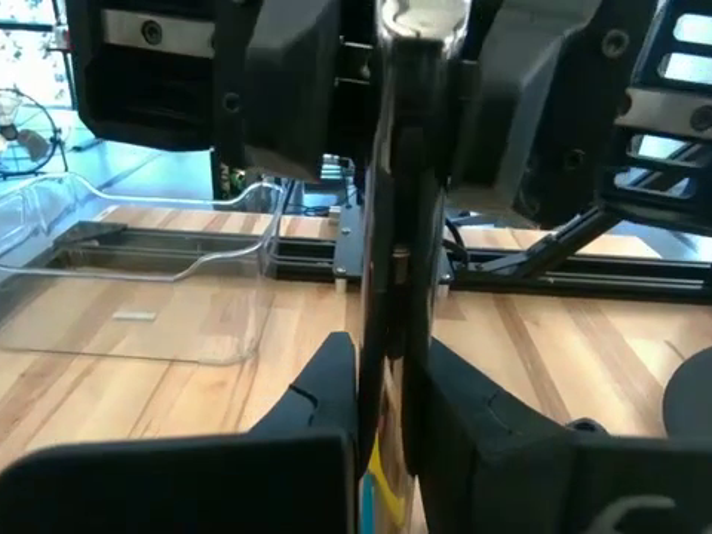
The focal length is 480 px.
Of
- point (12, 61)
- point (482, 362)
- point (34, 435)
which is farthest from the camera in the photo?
point (12, 61)

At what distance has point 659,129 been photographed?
0.402 feet

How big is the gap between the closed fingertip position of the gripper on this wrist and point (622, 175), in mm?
86

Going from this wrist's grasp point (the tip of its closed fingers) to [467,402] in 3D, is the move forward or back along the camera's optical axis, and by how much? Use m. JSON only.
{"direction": "back", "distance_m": 0.038}

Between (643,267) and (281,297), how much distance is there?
411 mm

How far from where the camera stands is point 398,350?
0.085 meters

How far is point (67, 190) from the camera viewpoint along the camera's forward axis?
490 mm

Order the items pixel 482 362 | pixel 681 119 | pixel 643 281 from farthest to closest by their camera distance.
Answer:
pixel 643 281
pixel 482 362
pixel 681 119

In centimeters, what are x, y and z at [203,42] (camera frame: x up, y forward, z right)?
(5.8, 12.4, -4.0)

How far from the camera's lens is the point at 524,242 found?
0.602m

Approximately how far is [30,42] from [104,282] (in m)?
4.148

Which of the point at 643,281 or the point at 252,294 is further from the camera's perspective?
the point at 643,281

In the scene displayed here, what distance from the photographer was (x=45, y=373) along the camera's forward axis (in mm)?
368

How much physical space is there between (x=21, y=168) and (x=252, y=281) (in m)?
3.593

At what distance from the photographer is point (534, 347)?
1.433ft

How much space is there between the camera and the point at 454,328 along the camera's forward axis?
18.06 inches

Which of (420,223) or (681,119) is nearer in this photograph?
(420,223)

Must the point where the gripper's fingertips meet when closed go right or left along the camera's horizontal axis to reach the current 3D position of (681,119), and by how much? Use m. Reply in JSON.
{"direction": "right", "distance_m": 0.074}

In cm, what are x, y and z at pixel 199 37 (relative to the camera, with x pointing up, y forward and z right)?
(5.9, 12.3, -4.1)

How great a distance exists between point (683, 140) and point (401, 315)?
0.095m

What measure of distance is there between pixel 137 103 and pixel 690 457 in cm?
14.0

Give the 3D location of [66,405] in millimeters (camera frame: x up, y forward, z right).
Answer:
(-101, 339, -211)

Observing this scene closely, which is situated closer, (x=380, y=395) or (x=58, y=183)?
(x=380, y=395)

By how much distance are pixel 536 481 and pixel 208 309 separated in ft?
1.174

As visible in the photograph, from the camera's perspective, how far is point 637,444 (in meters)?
0.037

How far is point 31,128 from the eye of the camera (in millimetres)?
3157

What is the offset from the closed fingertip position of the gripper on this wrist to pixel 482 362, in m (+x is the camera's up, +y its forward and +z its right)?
(-0.062, 0.305, 0.102)
